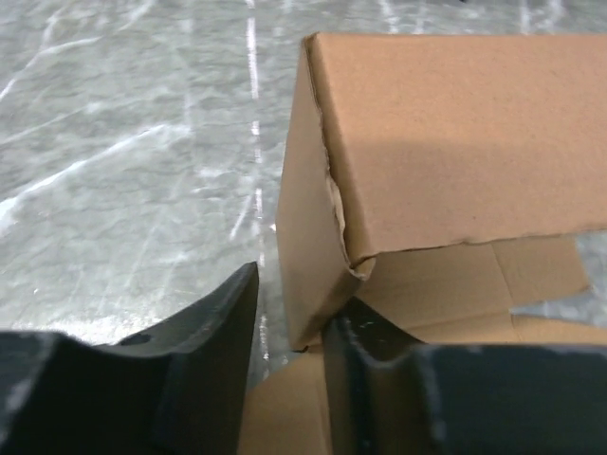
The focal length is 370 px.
What is the distance between the camera and point (592, 275)?
The z-distance from the camera to point (592, 275) is 0.19 m.

distance camera point (221, 325)
The distance between the camera and point (221, 325) comes out to 0.09 m.

Point (262, 154) vs point (509, 107): is the first one nearer the camera? (Y/N)
N.

What is the direct line distance between point (548, 274) and point (240, 177)?
Between point (548, 274) and point (240, 177), the distance is 0.17 m.

